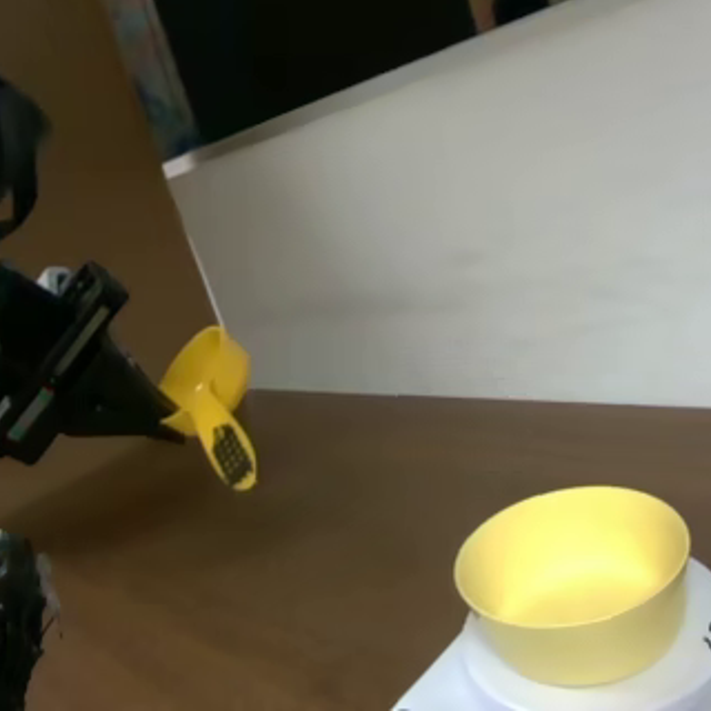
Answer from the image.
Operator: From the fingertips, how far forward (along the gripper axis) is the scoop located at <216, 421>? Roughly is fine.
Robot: about 236 mm
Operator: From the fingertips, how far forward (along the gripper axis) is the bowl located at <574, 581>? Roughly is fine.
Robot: about 237 mm
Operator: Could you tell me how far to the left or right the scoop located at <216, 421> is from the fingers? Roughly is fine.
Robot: left by 90 mm
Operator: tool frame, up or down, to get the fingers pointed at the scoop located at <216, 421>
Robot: down
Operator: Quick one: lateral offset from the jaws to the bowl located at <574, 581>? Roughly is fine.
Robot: right by 102 mm
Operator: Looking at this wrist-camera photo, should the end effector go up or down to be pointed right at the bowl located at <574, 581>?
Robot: down
